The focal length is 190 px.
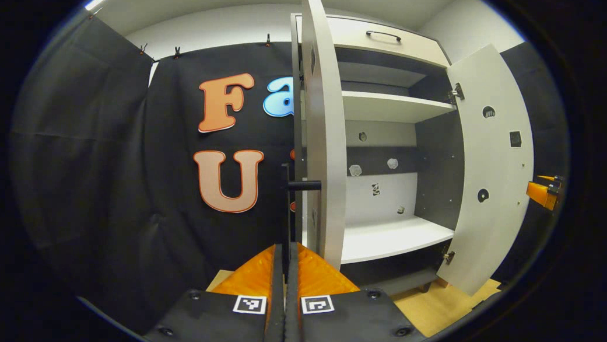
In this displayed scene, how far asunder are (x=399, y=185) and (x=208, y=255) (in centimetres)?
55.1

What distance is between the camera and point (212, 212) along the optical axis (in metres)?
0.42

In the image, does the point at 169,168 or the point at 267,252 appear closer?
the point at 267,252

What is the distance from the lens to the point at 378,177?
0.34 m

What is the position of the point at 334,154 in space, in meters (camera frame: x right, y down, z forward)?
(0.017, -0.010, 0.103)

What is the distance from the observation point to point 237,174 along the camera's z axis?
41.4 cm

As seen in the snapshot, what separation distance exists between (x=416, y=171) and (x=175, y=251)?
73.7 centimetres

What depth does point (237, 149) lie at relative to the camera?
0.41 m

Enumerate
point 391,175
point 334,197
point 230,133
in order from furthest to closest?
point 230,133
point 391,175
point 334,197

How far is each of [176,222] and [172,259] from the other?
197 millimetres

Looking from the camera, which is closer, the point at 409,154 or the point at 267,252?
the point at 267,252

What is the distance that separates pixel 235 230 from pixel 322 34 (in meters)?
0.48

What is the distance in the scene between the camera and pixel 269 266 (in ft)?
0.31

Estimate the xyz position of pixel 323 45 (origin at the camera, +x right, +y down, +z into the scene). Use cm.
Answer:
(1.6, -9.7, 10.0)

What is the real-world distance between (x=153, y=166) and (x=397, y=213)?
0.65 meters

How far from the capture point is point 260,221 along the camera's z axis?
437 millimetres

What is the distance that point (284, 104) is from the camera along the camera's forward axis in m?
0.41

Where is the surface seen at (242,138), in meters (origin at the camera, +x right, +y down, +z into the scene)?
(-0.141, -0.084, 0.407)

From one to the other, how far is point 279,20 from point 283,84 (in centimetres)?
36.4

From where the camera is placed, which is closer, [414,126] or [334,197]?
[334,197]

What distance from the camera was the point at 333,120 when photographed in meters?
0.10

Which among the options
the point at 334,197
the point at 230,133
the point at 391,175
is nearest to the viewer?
the point at 334,197

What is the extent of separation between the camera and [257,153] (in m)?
0.41
